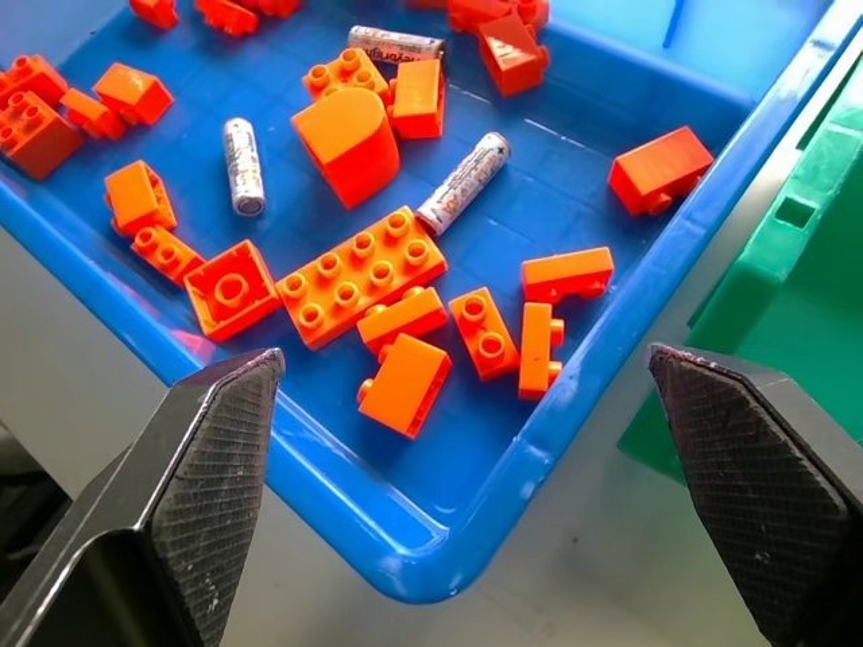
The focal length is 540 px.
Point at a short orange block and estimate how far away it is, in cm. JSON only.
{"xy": [397, 398], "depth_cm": 17.3}
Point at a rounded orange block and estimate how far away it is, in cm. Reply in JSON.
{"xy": [345, 134], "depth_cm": 20.4}
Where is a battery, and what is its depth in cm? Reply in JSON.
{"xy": [463, 185], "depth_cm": 20.8}
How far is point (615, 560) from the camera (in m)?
0.163
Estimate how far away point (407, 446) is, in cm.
18.2
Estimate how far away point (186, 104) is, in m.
0.261
